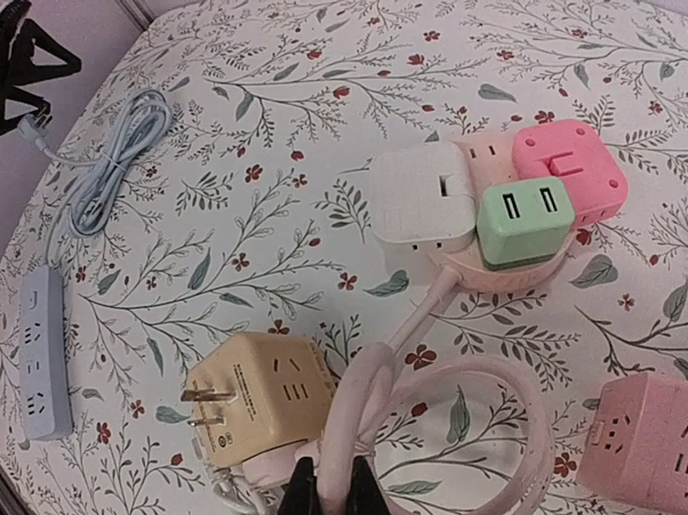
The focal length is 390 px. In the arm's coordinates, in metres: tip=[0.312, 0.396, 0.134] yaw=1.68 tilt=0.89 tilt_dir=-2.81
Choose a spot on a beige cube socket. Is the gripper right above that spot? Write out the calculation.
Beige cube socket: at (276, 377)
Going straight down, the gripper lands at: (331, 472)
Offset right in the picture ≈ -0.047 m
Offset up in the picture ≈ 0.039 m
Picture right, in the arm's axes = (cos(yaw), sin(yaw)) = (cos(1.68), sin(1.68)) = (-0.109, 0.994)
Picture up, in the arm's axes = (-sin(yaw), cos(yaw)) = (-0.994, -0.109)
Move = offset right · picture right + offset up · picture up = -0.047 · (-0.109, 0.994) + 0.039 · (-0.994, -0.109) = (-0.034, -0.051) m
New position = tip + move = (0.312, 0.396) + (-0.034, -0.051) = (0.278, 0.345) m
Distance to move = √((-0.034)² + (-0.051)²) = 0.061 m
Lined up (within 0.02 m)? 0.061 ≥ 0.02, so no
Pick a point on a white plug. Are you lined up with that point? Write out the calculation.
White plug: at (423, 202)
Going straight down, the gripper lands at: (331, 472)
Offset right in the picture ≈ 0.034 m
Offset up in the picture ≈ 0.125 m
Picture right, in the arm's axes = (cos(yaw), sin(yaw)) = (cos(1.68), sin(1.68)) = (-0.109, 0.994)
Picture up, in the arm's axes = (-sin(yaw), cos(yaw)) = (-0.994, -0.109)
Move = offset right · picture right + offset up · picture up = 0.034 · (-0.109, 0.994) + 0.125 · (-0.994, -0.109) = (-0.128, 0.020) m
New position = tip + move = (0.312, 0.396) + (-0.128, 0.020) = (0.184, 0.416) m
Distance to move = √((-0.128)² + 0.020²) = 0.130 m
Lined up (within 0.02 m)? 0.130 ≥ 0.02, so no
